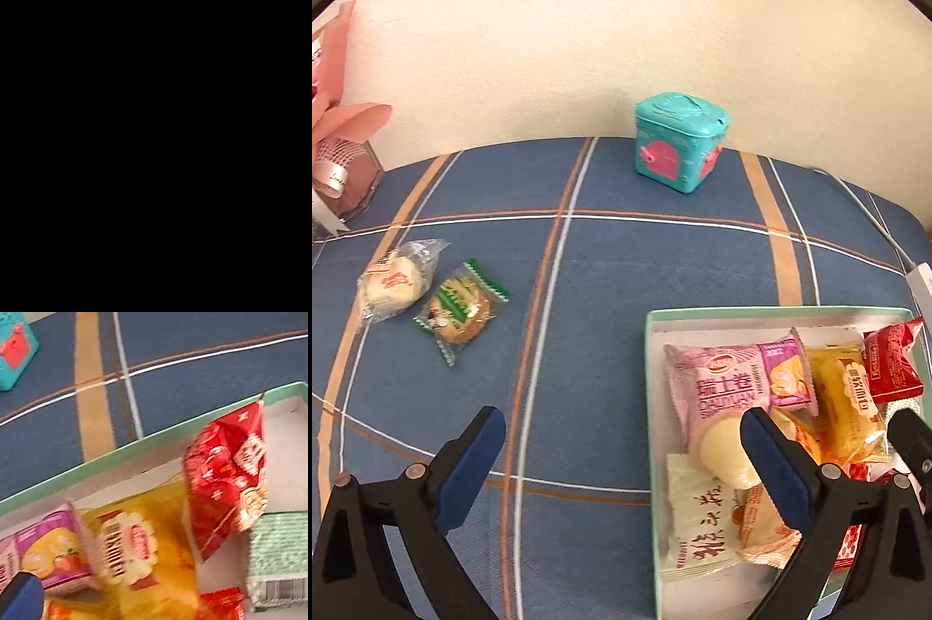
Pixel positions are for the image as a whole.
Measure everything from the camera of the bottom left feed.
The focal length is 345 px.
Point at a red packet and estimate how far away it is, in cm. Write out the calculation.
Position in the image: (227, 471)
Opposite edges: (186, 483), (266, 477)
Apparent size = sqrt((266 - 186)^2 + (483 - 477)^2) = 80 px
Actual size ≈ 4.2 cm
Distance from the camera = focal length * actual size / apparent size = 345 * 4.2 / 80 = 18.1 cm
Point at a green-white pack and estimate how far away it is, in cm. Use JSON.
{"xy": [298, 550], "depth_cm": 17.8}
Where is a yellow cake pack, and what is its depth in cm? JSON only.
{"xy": [149, 556], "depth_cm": 16.2}
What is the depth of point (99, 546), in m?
0.17
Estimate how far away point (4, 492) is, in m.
0.25
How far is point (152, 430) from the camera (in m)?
0.26
